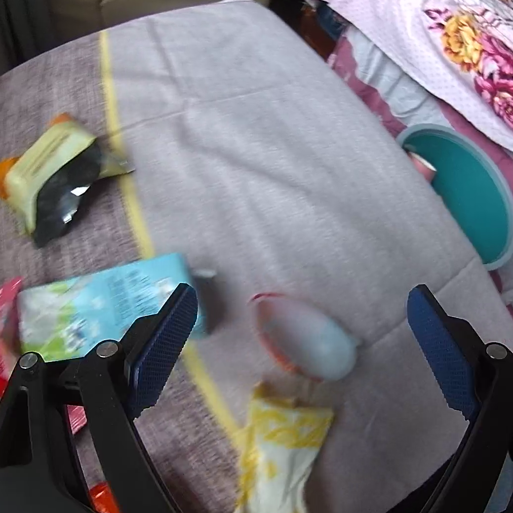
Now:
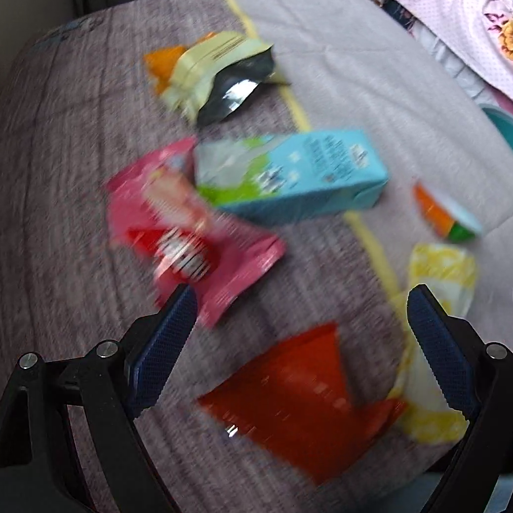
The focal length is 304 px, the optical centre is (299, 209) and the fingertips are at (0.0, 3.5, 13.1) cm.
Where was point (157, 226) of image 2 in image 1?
[3, 375]
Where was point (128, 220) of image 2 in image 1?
out of view
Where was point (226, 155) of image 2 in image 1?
[40, 304]
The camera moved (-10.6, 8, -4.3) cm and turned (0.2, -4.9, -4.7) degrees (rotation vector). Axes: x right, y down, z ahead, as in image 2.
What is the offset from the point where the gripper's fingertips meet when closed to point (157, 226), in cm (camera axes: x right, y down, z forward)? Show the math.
Same point in image 1: (3, 375)
Lens distortion: too large to triangulate
Depth by eye ≈ 15.3 cm
Right of the camera ≈ -7.8 cm
Down from the camera ≈ 0.9 cm
Offset = (right, down, depth) - fingertips = (-7.8, 0.9, 15.3) - (0.0, 3.5, 13.1) = (-7.8, -2.6, 2.2) cm
Between the fingers? no
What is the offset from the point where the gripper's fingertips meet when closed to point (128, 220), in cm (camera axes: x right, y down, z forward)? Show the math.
Same point in image 1: out of view, so can't triangulate
Depth by eye ≈ 15.7 cm
Right of the camera ≈ -10.0 cm
Down from the camera ≈ 0.6 cm
Offset = (right, down, depth) - fingertips = (-10.0, 0.6, 15.7) - (0.0, 3.5, 13.1) = (-10.0, -2.9, 2.6) cm
Between the fingers? no
